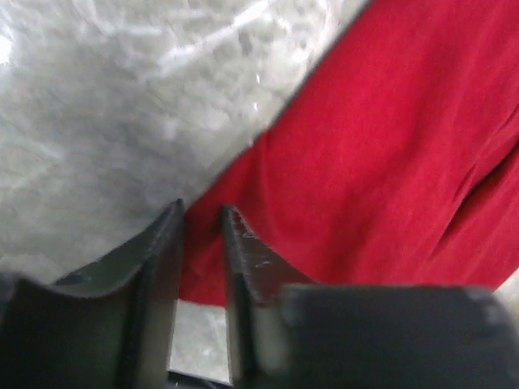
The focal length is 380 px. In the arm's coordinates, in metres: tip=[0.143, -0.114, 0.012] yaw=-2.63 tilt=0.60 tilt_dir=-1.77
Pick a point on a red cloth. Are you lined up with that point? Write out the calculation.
Red cloth: pixel (385, 178)
Where the gripper would land if lowered straight down: (196, 203)
Offset right in the image ≈ 0.094 m
Offset up in the image ≈ -0.004 m
Image right, in the arm's axes = (cos(yaw), sin(yaw)) = (cos(-2.63), sin(-2.63)) = (-0.872, -0.490)
Image up, in the arm's axes = (-sin(yaw), cos(yaw)) = (0.490, -0.872)
Move = offset right × image right + offset up × image up = 0.094 × (-0.872, -0.490) + (-0.004) × (0.490, -0.872) = (-0.084, -0.043) m
Target = tip + move = (0.143, -0.114) + (-0.084, -0.043) = (0.059, -0.157) m
Length of the move = √((-0.084)² + (-0.043)²) = 0.094 m
Lined up (within 0.02 m)? 0.094 ≥ 0.02, so no
